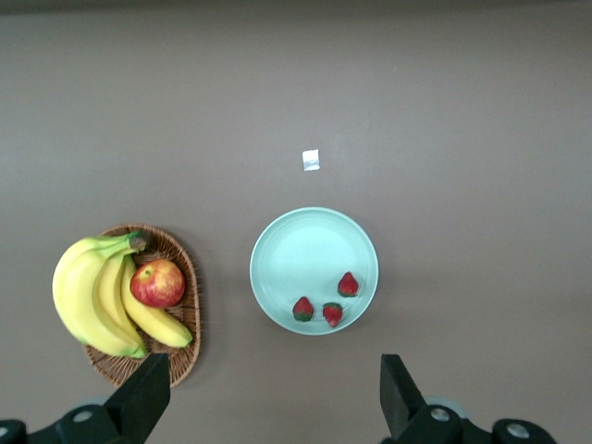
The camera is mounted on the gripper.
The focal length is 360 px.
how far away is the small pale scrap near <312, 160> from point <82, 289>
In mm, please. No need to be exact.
375 millimetres
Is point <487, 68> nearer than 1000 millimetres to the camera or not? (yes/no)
Yes
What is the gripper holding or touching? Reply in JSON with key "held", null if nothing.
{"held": null}
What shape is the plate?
Round
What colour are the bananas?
The bananas are yellow.
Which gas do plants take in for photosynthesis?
Carbon dioxide
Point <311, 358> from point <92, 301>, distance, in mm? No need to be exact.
338 millimetres
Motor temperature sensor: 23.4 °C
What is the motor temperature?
23.4 °C
